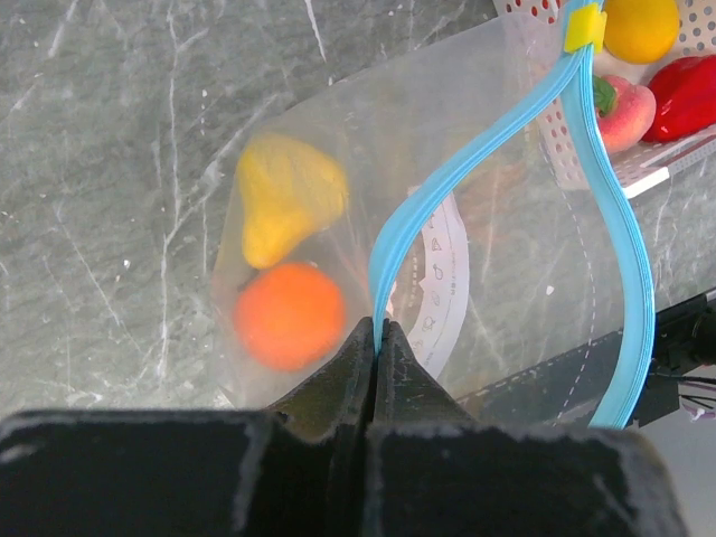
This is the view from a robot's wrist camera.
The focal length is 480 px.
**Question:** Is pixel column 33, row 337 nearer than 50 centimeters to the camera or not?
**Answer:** yep

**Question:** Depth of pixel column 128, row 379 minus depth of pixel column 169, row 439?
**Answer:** around 35.8 centimeters

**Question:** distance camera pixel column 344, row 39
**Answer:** around 41.1 centimeters

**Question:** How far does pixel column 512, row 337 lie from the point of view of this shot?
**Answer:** around 48.1 centimeters

